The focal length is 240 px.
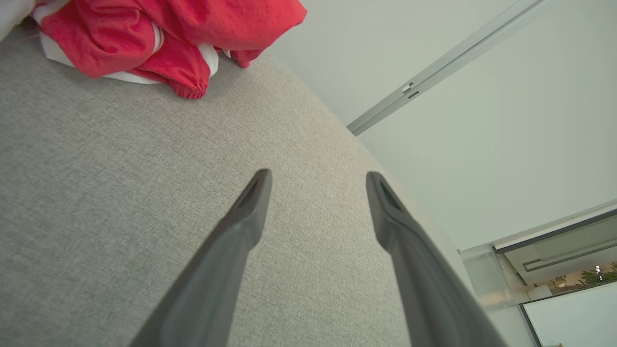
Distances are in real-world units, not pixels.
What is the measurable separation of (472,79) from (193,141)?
78.3cm

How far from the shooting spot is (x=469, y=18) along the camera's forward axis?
0.57m

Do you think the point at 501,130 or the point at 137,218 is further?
the point at 501,130

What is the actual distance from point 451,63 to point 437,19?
133 mm

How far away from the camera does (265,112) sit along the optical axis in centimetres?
26.9

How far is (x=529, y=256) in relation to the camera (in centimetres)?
330.9

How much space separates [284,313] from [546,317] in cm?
401.2

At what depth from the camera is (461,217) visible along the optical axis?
1043 millimetres

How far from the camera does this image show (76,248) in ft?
0.37

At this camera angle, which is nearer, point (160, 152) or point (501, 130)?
point (160, 152)

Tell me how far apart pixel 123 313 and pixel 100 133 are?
105mm

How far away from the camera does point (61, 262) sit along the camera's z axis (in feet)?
0.36

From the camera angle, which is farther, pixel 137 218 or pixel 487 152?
pixel 487 152

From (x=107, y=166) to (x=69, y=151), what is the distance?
0.80 inches

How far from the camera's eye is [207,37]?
0.16m

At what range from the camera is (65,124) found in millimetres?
130

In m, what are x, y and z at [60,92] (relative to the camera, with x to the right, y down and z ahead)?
(-0.149, -0.045, 0.134)

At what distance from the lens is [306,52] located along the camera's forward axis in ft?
2.16

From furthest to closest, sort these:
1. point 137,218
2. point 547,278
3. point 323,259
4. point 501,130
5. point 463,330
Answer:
1. point 547,278
2. point 501,130
3. point 323,259
4. point 137,218
5. point 463,330

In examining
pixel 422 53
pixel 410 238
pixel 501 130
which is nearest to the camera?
pixel 410 238

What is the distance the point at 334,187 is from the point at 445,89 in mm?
603

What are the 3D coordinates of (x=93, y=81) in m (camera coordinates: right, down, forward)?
(-0.142, -0.056, 0.150)

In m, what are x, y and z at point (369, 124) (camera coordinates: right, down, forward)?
(0.209, -0.142, 0.790)
